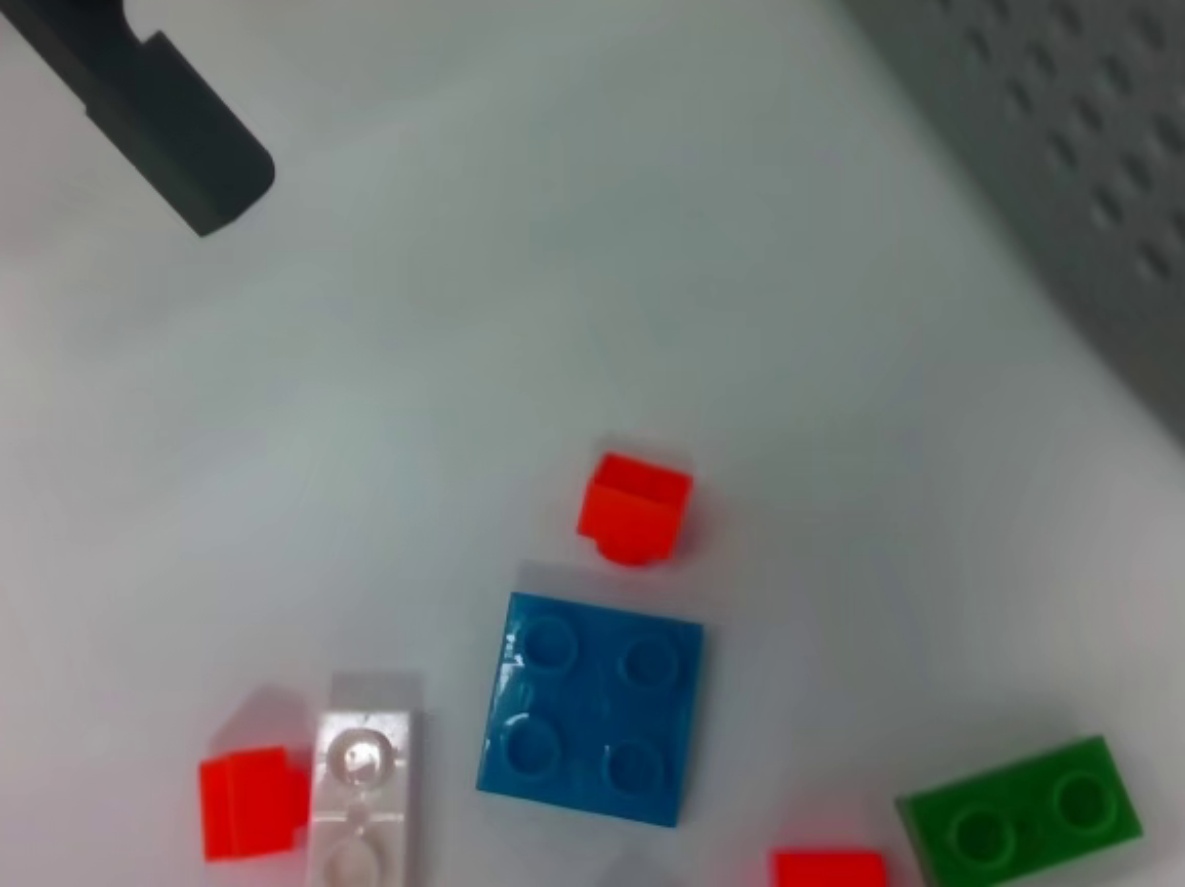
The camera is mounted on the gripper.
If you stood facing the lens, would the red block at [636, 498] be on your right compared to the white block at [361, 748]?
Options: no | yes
no
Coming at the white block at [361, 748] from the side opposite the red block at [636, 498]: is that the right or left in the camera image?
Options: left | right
left
